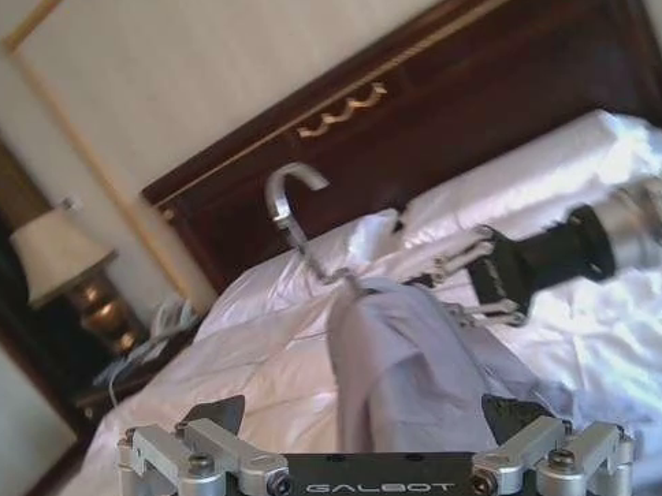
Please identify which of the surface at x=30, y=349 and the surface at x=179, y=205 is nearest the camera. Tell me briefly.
Should be the surface at x=179, y=205.

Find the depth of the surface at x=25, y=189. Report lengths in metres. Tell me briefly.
Estimated at 2.69 meters.

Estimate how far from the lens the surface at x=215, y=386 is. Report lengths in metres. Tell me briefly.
Estimated at 1.39 meters.

